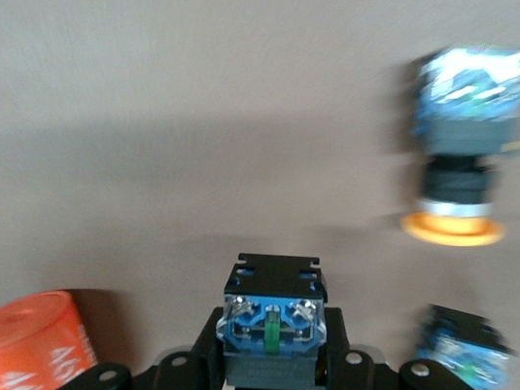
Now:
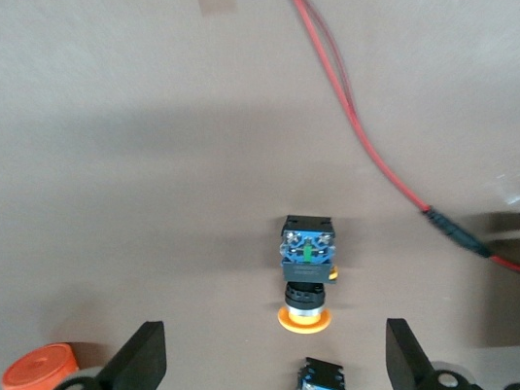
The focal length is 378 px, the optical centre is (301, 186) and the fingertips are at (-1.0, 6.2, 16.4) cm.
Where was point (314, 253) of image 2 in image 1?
[486, 100]
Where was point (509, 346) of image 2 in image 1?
out of view
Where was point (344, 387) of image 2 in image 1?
[504, 345]
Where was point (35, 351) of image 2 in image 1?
[16, 302]
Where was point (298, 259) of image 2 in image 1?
[458, 112]
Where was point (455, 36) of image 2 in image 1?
out of view
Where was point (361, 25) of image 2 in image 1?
out of view
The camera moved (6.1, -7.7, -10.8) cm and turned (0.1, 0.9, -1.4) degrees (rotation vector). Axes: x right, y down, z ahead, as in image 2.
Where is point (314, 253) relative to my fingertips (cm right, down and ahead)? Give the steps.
Match in image 1: (486, 100)
Lens distortion: small
Without the rotation = (486, 100) rotated by (-0.1, -0.9, 1.4) degrees = (481, 106)
Parallax in x = 481 - 314 = 167 px
Pixels from centre = 481 - 301 = 180 px
Depth = (focal length × move right - pixels from centre × move ahead) / parallax = (378 × 6.1 - 180 × (-10.8)) / 167 = (2305.8 - (-1944)) / 167 = 4249.8 / 167 = 25.4 cm
Right of the camera = (x - centre x) × depth / focal length = (314 - 301) × 25.4 / 378 = 0.9 cm
Down from the camera = (y - centre y) × depth / focal length = (253 - 186) × 25.4 / 378 = 4.5 cm
Offset = (right, down, depth) - fingertips = (0.9, 4.5, 25.4) - (-1.0, 6.2, 16.4) = (1.9, -1.7, 9.0) cm
Between the fingers? no
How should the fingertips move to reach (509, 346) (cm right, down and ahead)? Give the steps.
Match in image 1: out of view, so can't triangulate
Estimated depth ≈ 30.1 cm
Right of the camera ≈ 16.8 cm
Down from the camera ≈ 12.9 cm
Offset = (right, down, depth) - fingertips = (16.8, 12.9, 30.1) - (-1.0, 6.2, 16.4) = (17.8, 6.7, 13.7) cm
Between the fingers? no
